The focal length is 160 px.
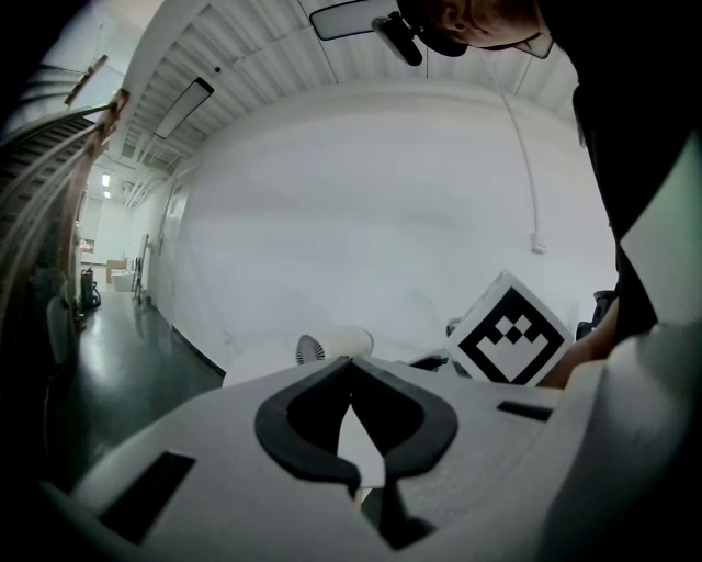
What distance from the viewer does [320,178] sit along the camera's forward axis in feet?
2.927

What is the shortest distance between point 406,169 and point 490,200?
0.460 m

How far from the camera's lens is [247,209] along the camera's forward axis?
3.485 feet

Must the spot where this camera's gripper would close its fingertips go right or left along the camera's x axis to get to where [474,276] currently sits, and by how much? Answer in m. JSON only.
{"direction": "right", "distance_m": 0.559}

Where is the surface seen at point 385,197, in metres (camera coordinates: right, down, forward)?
(0.182, -0.413, 0.780)

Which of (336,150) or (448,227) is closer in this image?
(448,227)

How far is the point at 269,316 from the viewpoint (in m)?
0.952

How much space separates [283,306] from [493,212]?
1.226 m

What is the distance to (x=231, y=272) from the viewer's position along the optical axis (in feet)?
3.528

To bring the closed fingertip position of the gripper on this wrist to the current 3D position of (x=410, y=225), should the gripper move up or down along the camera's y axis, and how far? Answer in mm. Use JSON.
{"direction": "up", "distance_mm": 305}

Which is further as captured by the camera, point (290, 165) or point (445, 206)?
point (290, 165)

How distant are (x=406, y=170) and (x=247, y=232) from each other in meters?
1.086

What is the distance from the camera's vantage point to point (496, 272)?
621 millimetres

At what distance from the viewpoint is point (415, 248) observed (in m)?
0.731

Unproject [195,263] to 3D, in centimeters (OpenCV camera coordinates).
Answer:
(-148.6, -14.1, 126.3)

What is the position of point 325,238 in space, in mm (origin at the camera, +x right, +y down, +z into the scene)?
(-129, -212, 863)

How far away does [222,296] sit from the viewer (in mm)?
1103

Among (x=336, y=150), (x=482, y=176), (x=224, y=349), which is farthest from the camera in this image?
(x=224, y=349)

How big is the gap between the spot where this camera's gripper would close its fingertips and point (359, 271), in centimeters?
69.9

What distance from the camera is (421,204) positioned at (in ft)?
2.390

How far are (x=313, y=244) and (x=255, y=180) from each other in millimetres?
794

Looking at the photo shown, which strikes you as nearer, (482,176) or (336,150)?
(482,176)

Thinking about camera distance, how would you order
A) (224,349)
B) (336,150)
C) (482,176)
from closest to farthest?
1. (482,176)
2. (336,150)
3. (224,349)

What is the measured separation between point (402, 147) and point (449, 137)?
29.3cm

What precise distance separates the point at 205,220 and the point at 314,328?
1507 mm

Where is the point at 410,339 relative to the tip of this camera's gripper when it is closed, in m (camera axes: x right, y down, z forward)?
(0.276, 0.230, 0.608)

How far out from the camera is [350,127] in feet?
2.821
